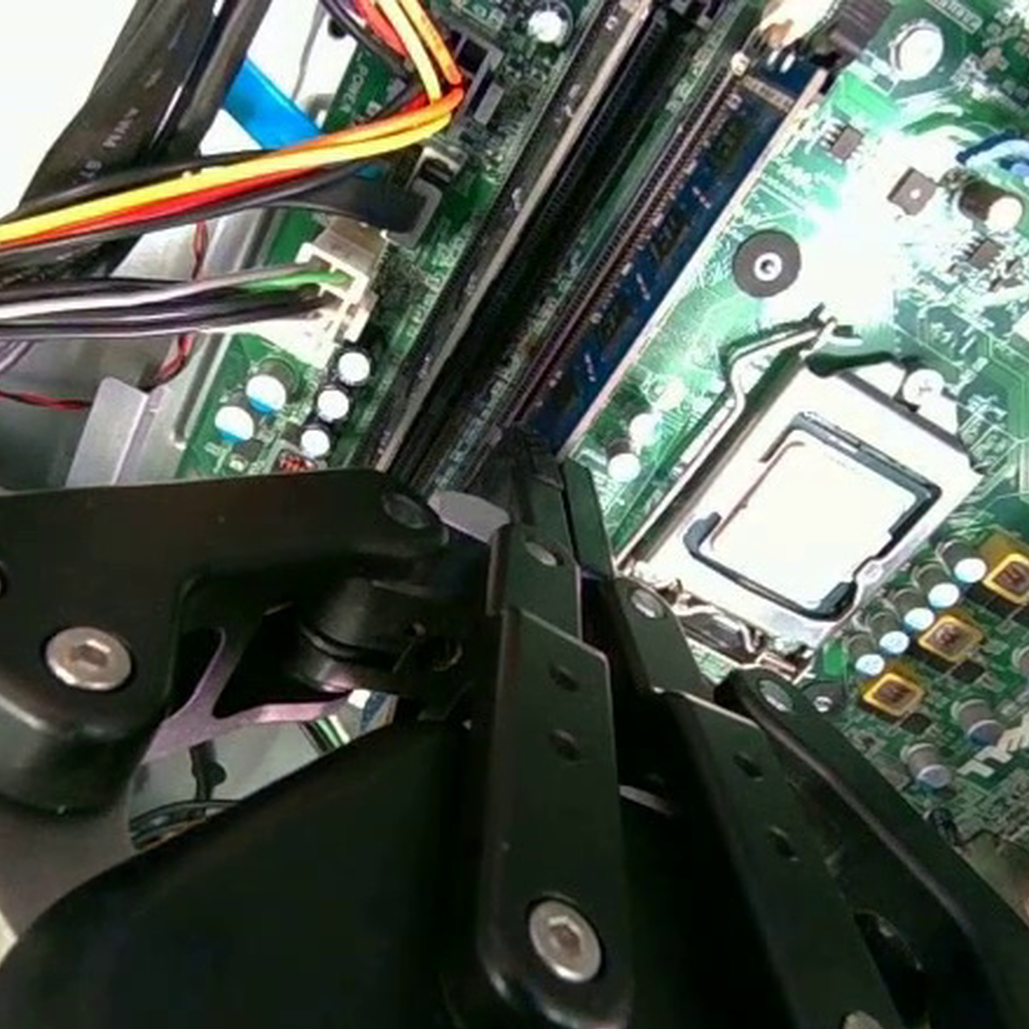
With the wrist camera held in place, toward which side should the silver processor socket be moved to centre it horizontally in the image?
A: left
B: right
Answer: A
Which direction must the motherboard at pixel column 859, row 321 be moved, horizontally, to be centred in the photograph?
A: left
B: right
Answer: A
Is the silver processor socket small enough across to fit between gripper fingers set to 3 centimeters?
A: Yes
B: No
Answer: B
